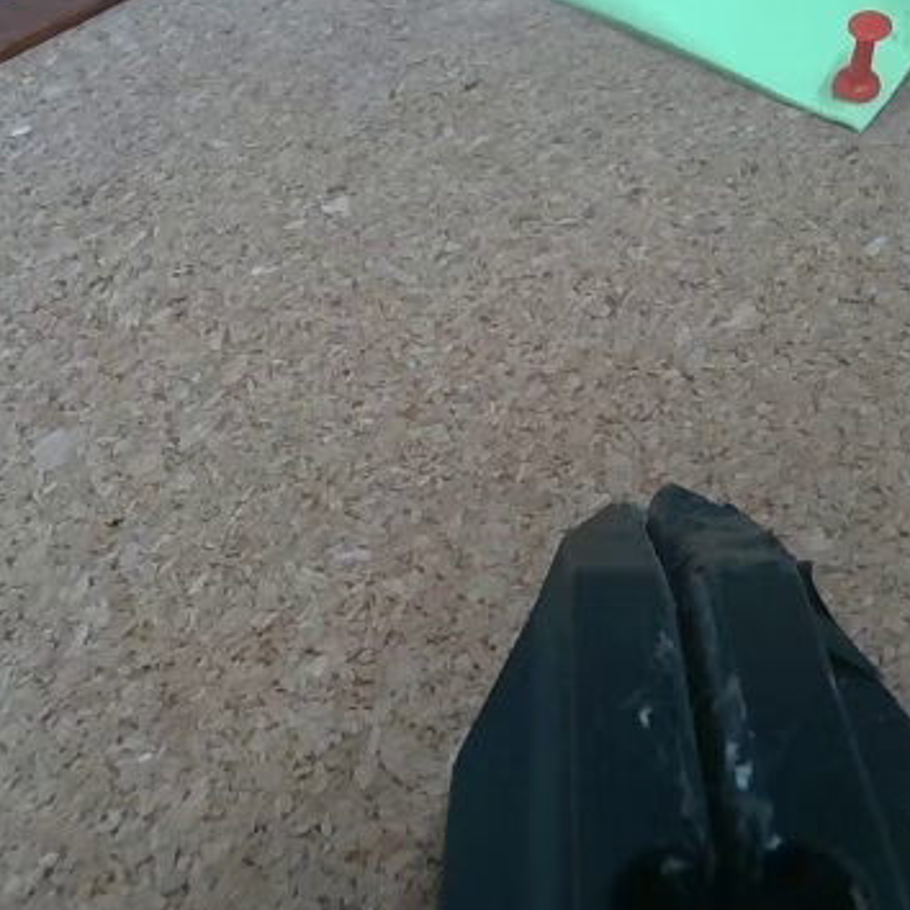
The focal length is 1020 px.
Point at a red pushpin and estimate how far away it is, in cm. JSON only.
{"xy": [854, 83], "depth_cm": 16.3}
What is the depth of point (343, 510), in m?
0.11
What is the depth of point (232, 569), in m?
0.11
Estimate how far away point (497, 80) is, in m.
0.17
